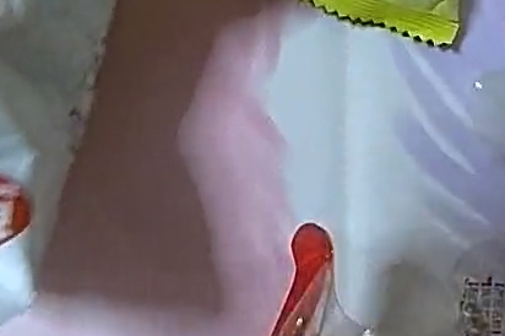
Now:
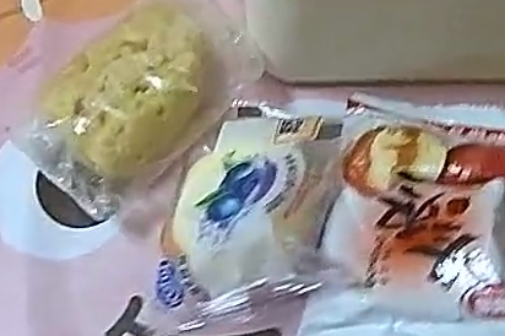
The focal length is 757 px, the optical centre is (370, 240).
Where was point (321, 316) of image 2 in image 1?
out of view
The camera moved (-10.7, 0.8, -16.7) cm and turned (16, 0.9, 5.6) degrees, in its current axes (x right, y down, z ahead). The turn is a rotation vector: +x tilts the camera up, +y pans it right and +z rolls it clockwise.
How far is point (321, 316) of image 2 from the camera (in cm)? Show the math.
Match in image 1: out of view, so can't triangulate
Depth by eye ~ 29.0 cm
